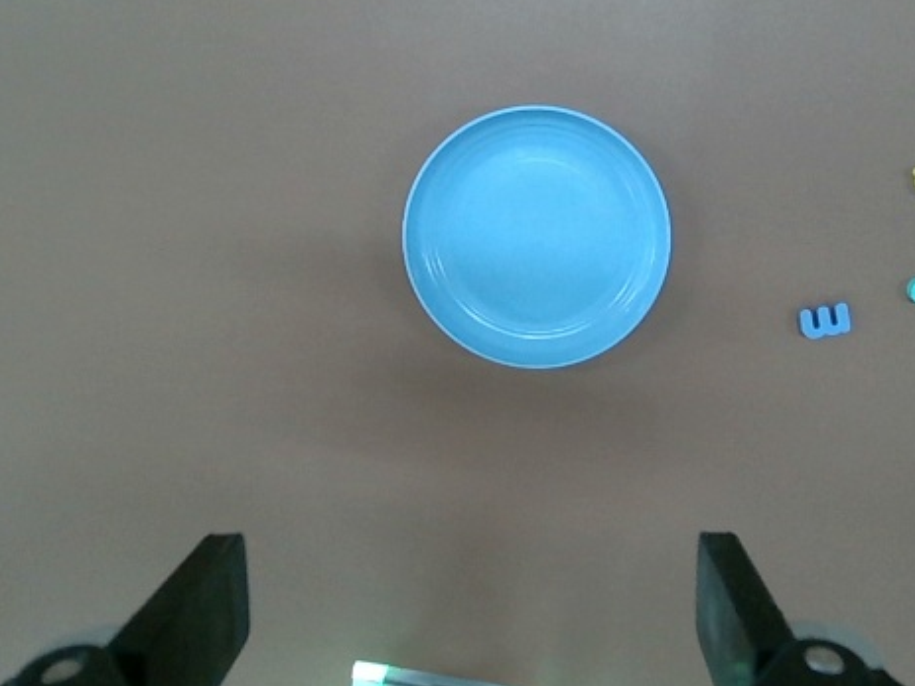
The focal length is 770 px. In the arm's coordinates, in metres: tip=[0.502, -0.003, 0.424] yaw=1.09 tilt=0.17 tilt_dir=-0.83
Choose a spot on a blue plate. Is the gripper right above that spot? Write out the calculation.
Blue plate: at (537, 221)
Spot straight below the gripper: (541, 203)
Offset right in the picture ≈ -0.003 m
Offset up in the picture ≈ -0.014 m
Picture right, in the arm's axes = (cos(yaw), sin(yaw)) = (cos(1.09), sin(1.09)) = (0.462, 0.887)
Picture up, in the arm's axes = (-sin(yaw), cos(yaw)) = (-0.887, 0.462)
Move = offset right × picture right + offset up × picture up = -0.003 × (0.462, 0.887) + (-0.014) × (-0.887, 0.462) = (0.011, -0.009) m
Target = tip + move = (0.502, -0.003) + (0.011, -0.009) = (0.513, -0.012) m
Length of the move = √(0.011² + (-0.009)²) = 0.014 m
Lined up (within 0.02 m)? 0.014 < 0.02, so yes
